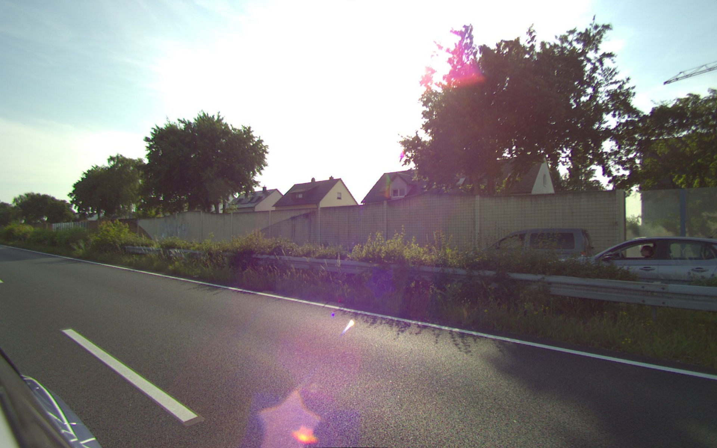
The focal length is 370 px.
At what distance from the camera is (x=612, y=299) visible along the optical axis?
17.7ft

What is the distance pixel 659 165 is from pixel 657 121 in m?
3.41

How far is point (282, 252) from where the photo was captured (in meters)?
10.7

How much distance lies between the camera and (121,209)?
241 ft

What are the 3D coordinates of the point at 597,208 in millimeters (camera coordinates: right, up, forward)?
(10429, 596, 15886)

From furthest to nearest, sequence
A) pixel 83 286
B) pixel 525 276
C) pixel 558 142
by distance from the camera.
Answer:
1. pixel 558 142
2. pixel 83 286
3. pixel 525 276

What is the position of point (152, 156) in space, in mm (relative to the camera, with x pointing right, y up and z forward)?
(-24165, 7814, 44989)

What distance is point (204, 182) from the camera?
41559 millimetres

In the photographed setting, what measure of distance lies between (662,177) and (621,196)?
161 inches

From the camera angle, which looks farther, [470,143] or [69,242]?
[69,242]

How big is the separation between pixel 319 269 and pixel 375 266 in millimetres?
2235

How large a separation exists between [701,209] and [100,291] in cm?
2079

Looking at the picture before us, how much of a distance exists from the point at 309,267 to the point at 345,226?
16004 millimetres

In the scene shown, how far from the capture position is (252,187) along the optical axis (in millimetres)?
48622

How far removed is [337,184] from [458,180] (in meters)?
39.8

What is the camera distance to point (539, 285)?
6.03 m

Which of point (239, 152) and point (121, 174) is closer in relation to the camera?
point (239, 152)

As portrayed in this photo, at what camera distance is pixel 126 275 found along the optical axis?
41.1ft

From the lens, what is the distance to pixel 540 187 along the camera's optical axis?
40201 mm

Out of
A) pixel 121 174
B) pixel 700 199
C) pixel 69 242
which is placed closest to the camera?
pixel 700 199

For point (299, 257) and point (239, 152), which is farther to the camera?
point (239, 152)

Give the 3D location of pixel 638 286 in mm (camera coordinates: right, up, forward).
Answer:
(3974, -862, 5189)

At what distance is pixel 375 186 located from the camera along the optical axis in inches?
2110
